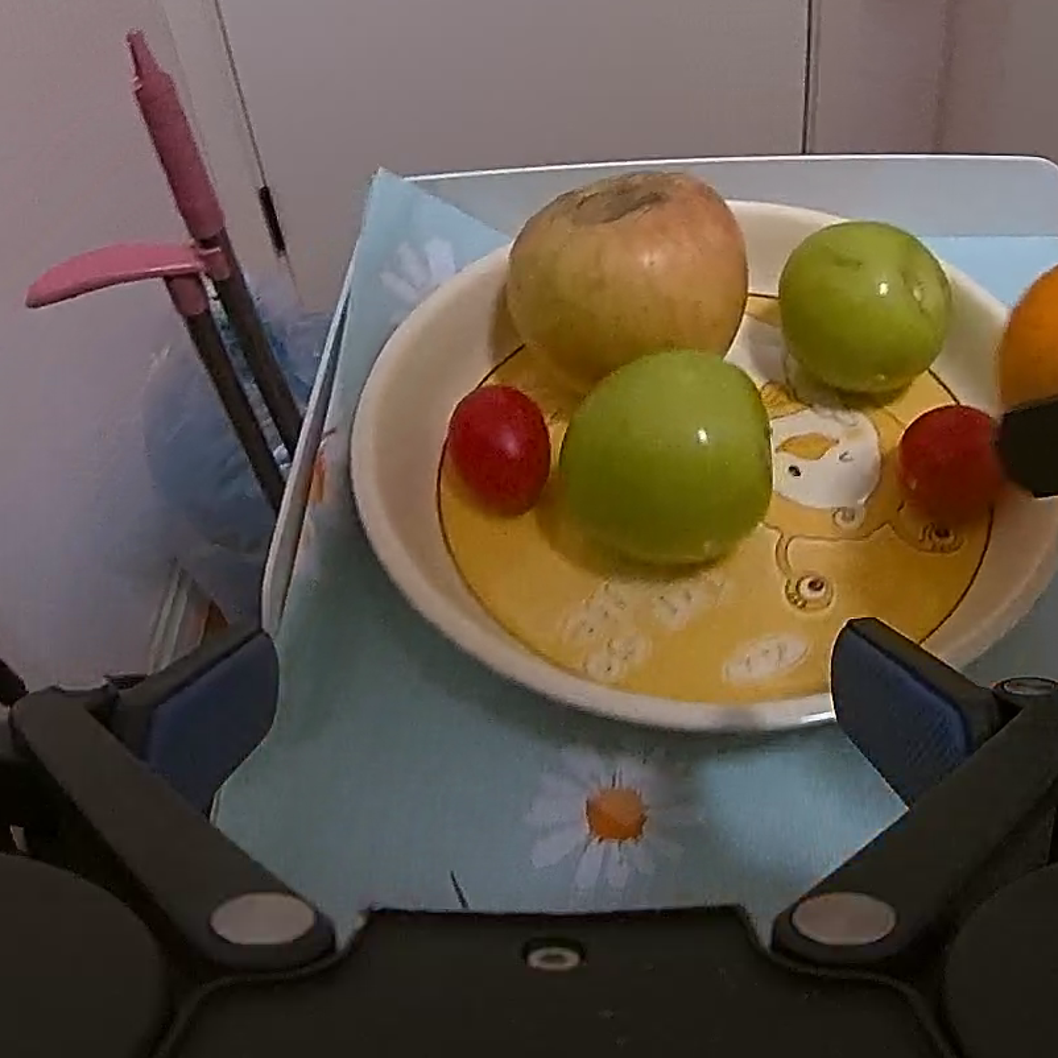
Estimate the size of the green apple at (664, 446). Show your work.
Physical span ≈ 5.3 cm
Edges: (664, 351), (664, 565)
Span in pixels = 565 - 351 = 214 px
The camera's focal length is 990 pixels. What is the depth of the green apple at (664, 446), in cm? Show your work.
Depth = focal length * physical span / span in pixels = 990 * 5.3 / 214 = 24.5 cm
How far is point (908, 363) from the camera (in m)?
0.278
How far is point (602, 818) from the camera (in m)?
0.219
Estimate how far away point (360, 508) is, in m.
0.247
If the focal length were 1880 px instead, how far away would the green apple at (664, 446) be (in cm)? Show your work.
Depth = focal length * physical span / span in pixels = 1880 * 5.3 / 214 = 46.6 cm
